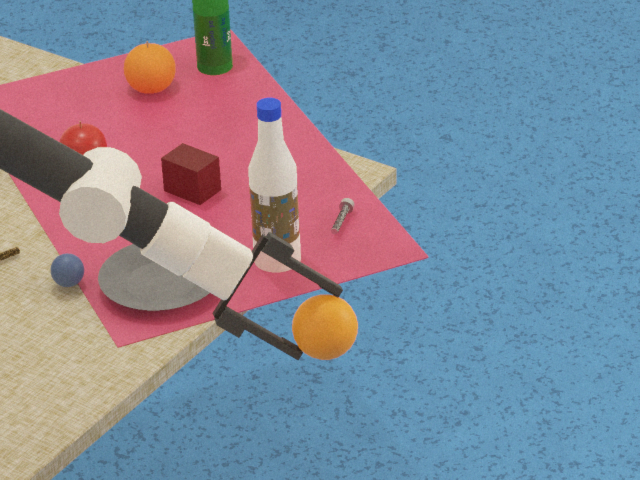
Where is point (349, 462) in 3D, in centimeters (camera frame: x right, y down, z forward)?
(4.7, 35.6, 362.2)

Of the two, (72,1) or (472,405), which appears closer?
(472,405)

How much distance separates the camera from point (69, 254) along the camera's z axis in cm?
284.3

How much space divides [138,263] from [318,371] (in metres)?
0.984

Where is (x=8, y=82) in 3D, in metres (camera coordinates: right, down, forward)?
(-0.453, -0.229, 3.290)

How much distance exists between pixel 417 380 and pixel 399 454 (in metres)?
0.194

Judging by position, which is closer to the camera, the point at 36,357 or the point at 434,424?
the point at 36,357

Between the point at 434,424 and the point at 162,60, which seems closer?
the point at 162,60

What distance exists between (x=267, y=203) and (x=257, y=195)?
0.052 ft

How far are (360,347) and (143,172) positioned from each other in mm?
900

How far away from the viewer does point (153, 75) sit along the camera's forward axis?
320.3 cm

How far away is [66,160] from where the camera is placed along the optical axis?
2461 mm

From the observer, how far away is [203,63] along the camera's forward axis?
3276 mm

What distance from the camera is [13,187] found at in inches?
120.35

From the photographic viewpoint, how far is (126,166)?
2491mm

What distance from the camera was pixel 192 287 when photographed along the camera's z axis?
9.317 feet

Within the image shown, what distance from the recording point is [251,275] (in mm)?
2864
